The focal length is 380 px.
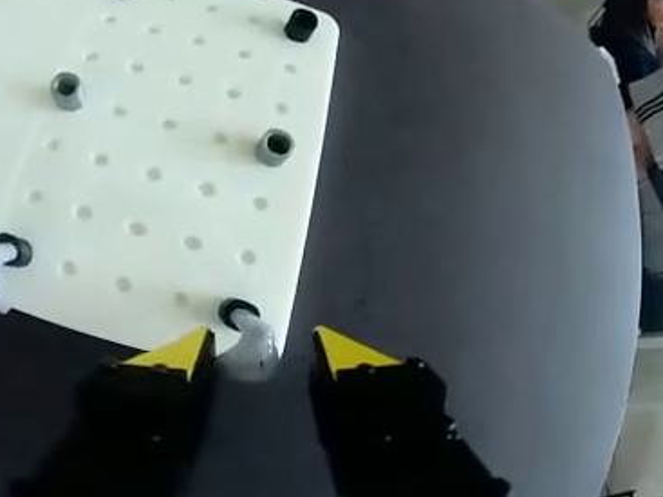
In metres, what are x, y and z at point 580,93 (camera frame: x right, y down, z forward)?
(0.237, -0.129, 0.276)

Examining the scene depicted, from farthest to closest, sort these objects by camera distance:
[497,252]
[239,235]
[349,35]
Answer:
[497,252], [349,35], [239,235]

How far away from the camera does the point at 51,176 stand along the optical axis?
0.11 m

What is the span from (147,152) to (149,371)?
0.08 m

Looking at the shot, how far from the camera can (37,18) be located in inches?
4.02

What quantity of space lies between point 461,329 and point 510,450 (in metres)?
0.10

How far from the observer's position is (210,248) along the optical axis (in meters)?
0.13

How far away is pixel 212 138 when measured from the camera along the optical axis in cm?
13.2

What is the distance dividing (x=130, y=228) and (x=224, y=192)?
0.119 ft

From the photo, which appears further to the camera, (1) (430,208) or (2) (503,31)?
(2) (503,31)

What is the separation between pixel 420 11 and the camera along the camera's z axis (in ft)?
0.64

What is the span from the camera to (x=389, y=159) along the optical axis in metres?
0.17

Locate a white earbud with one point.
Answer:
[253, 344]

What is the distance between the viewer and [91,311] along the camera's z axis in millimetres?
110

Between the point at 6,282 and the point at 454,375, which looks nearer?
the point at 6,282

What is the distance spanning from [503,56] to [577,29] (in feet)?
0.68

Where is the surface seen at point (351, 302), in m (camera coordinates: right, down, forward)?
(0.008, 0.022, 0.156)

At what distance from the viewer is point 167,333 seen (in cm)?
12.0
